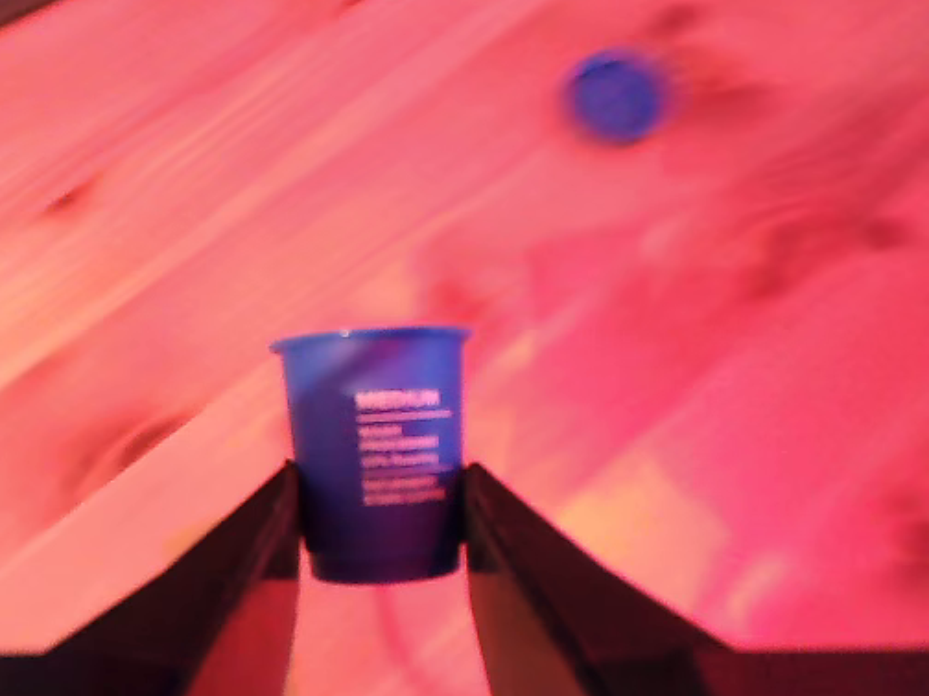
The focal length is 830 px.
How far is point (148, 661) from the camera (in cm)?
6.7
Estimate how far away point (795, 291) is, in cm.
27.7
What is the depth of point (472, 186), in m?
0.29
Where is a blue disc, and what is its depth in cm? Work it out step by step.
Pixel: (616, 89)
Edges: (570, 97), (664, 97)
Size in the image = 664 − 570 = 94 px
Actual size ≈ 3.4 cm
Depth = focal length × actual size ÷ size in the image = 830 × 3.4 ÷ 94 = 30.0 cm
